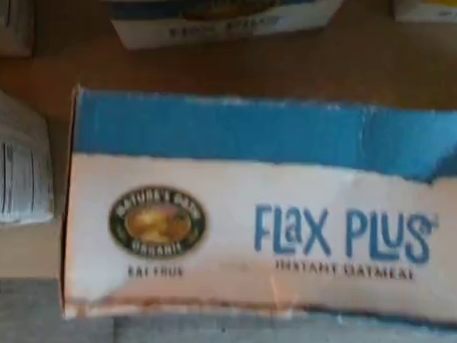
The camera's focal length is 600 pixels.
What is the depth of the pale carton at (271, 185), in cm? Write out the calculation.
Physical size ≈ 6.1 cm
Endpoints: (268, 312), (273, 102)
Size in the image = sqrt((273 - 268)^2 + (312 - 102)^2) = 210 px
Depth = focal length * physical size / size in the image = 600 * 6.1 / 210 = 17.4 cm
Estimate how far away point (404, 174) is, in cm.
17.8
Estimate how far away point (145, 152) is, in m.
0.180
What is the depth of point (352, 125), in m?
0.178
